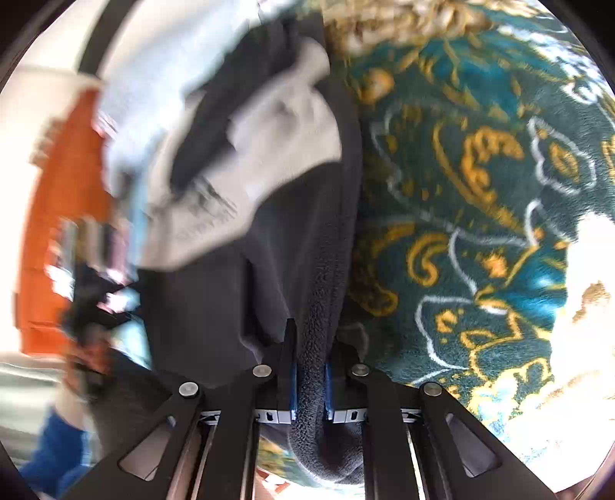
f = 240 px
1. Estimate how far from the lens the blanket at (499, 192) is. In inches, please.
4 in.
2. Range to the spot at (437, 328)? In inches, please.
4 in.
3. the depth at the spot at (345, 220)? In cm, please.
11 cm.
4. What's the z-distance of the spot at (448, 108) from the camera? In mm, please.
105 mm.
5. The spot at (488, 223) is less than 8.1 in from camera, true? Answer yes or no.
Yes.
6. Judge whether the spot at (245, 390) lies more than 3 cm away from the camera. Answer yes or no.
Yes.
